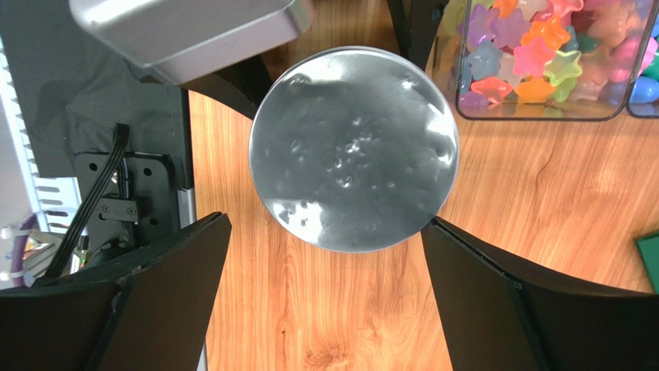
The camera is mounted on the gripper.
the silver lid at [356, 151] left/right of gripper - right
